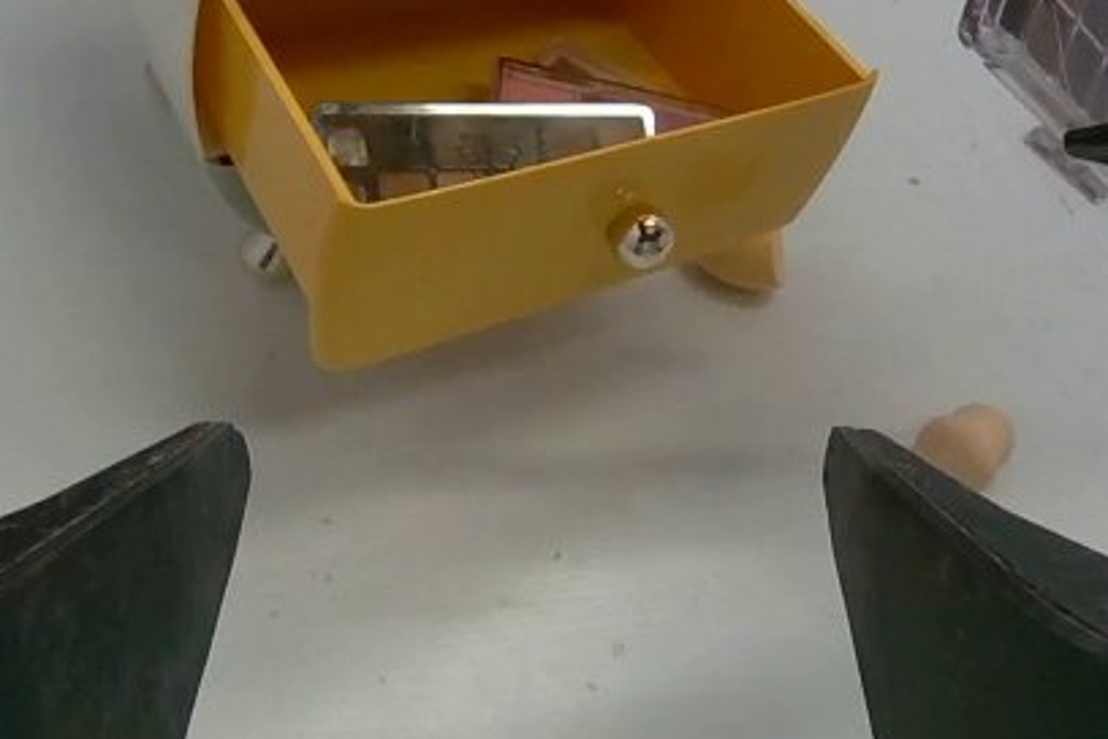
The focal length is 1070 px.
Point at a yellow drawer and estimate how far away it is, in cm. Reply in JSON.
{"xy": [509, 248], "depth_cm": 34.9}
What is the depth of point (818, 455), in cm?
50.9
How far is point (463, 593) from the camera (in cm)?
42.1
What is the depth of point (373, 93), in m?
0.434
